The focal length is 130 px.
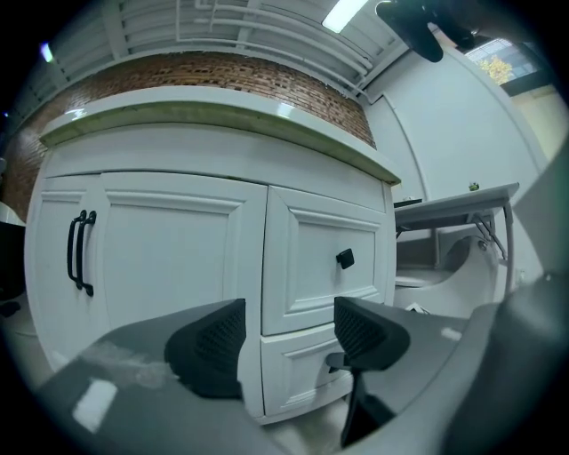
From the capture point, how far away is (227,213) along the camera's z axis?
0.16 m

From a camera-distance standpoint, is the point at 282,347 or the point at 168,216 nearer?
the point at 168,216

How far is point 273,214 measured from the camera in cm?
18.3

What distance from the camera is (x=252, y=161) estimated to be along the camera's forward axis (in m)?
0.18

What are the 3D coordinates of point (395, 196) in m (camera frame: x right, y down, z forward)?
(0.925, -0.275, 0.943)

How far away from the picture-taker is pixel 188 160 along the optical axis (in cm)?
14.8

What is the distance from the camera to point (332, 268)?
21.3 centimetres

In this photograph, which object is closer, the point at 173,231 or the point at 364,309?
the point at 364,309

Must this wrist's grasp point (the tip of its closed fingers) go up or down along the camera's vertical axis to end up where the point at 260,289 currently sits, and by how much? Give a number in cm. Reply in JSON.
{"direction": "down", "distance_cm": 2.6}

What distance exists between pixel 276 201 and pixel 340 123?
124.6 centimetres

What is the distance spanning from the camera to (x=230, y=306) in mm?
75

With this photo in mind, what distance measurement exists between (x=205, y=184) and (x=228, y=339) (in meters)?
0.17

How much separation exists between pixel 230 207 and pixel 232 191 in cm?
2.2

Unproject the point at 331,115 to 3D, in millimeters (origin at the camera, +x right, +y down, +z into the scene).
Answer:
(383, -977, 911)

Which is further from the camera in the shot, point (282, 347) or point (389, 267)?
point (389, 267)

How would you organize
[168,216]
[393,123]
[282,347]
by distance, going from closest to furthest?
[168,216], [282,347], [393,123]

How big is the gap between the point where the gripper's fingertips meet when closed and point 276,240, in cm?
8.4

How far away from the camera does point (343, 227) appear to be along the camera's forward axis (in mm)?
226

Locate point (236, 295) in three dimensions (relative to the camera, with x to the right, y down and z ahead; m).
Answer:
(-0.064, 0.085, 0.155)

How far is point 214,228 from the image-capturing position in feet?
0.51

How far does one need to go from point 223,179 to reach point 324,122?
201mm

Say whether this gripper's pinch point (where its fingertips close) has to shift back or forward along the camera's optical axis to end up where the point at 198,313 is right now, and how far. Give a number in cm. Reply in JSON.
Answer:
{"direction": "back", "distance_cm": 5.3}

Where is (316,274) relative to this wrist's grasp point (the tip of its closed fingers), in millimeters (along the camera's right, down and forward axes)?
(40, 18, 92)

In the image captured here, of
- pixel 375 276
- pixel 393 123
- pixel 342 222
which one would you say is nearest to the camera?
pixel 342 222

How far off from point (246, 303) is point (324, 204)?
0.609 feet

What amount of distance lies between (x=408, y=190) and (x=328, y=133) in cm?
112.0

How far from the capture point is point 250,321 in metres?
0.16
